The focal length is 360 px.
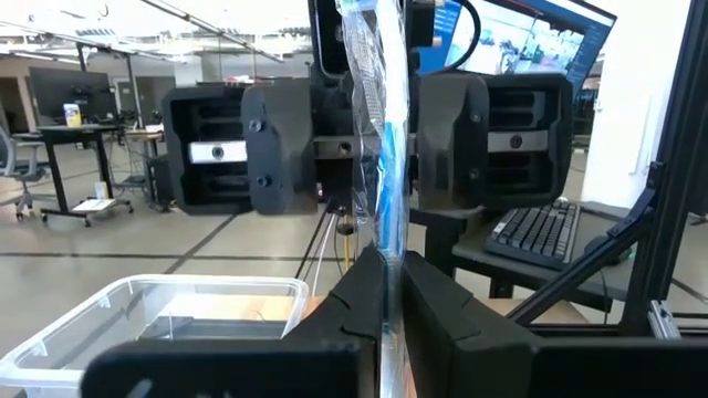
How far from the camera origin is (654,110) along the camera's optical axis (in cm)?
324.6

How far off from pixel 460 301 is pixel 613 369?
37 mm

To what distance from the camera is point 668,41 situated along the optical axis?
3.101m

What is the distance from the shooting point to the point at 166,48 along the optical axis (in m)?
4.573

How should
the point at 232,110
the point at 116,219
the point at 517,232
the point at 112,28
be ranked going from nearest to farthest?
1. the point at 232,110
2. the point at 517,232
3. the point at 116,219
4. the point at 112,28

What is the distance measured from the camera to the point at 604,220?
2.886ft

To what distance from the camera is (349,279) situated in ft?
0.278

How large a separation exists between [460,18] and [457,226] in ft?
1.388

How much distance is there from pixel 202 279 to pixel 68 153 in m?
4.344

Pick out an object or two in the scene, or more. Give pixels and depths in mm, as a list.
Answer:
- wrapped toothbrush (382, 166): 102 mm

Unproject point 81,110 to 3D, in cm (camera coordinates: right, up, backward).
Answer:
(-258.6, 86.7, -332.2)

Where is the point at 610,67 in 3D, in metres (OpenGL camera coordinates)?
(2.413, 1.283, -3.381)

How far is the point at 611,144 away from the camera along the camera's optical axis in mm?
3477

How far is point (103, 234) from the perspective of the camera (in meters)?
3.187

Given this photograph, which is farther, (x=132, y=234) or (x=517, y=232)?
(x=132, y=234)

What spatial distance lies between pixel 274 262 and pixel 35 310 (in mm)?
1451

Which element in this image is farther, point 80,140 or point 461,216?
point 80,140

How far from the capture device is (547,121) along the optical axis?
0.550ft
